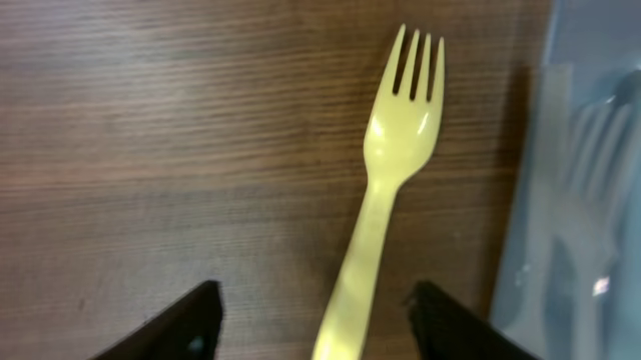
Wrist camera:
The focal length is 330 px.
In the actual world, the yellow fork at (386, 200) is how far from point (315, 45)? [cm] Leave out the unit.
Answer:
6.3
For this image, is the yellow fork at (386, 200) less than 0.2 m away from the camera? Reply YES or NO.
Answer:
YES
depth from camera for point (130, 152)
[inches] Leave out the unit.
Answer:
5.1
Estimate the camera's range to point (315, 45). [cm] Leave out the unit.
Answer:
11.7
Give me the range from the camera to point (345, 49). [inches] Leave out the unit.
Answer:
4.6
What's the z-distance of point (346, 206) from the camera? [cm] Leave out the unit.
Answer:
13.5
